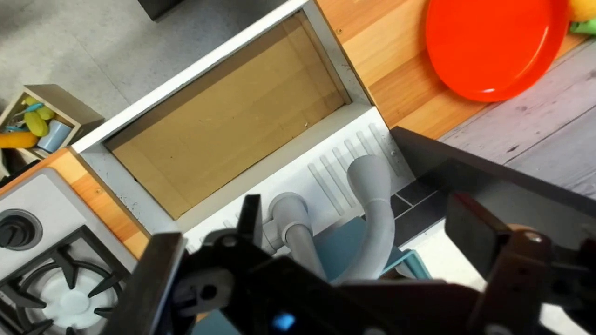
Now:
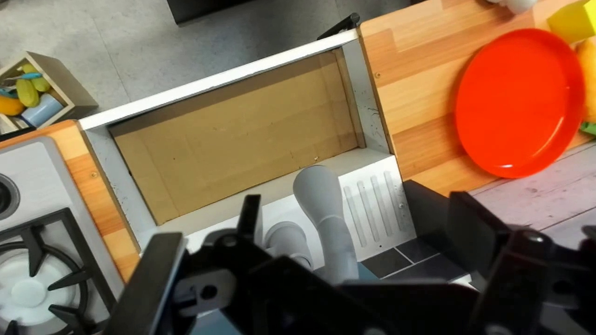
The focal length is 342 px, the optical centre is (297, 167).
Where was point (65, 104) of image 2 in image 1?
[72, 125]
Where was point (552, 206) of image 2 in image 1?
[540, 122]
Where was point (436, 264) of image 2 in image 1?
[434, 201]
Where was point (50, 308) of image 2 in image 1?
[95, 311]
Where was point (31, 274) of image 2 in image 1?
[71, 287]
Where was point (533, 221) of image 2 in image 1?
[520, 142]
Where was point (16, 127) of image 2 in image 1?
[36, 157]
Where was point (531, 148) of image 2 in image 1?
[518, 64]
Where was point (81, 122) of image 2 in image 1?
[74, 146]
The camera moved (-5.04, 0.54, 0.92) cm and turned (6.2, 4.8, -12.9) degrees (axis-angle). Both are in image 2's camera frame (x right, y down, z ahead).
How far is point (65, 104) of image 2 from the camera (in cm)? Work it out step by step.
In image 1: (72, 125)
Lens distortion: small
Without the rotation = (72, 125) rotated by (-6.2, -4.8, 12.9) degrees = (45, 106)
Parallax in x = 45 - 65 = -20 px
Pixels from centre = 45 - 297 = -252 px
Depth = (focal length * move right - pixels from centre * move ahead) / parallax = (342 * (-5.04) - (-252) * 0.92) / (-20) = (-1723.68 - (-231.84)) / (-20) = -1491.84 / (-20) = 74.6 cm
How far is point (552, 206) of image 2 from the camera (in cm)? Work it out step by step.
In image 1: (540, 122)
Lens distortion: small
Without the rotation = (540, 122) rotated by (-6.2, -4.8, 12.9) degrees = (499, 210)
Parallax in x = 499 - 552 = -53 px
Pixels from centre = 499 - 297 = 202 px
Depth = (focal length * move right - pixels from centre * move ahead) / parallax = (342 * (-5.04) - 202 * 0.92) / (-53) = (-1723.68 - 185.84) / (-53) = -1909.52 / (-53) = 36.0 cm
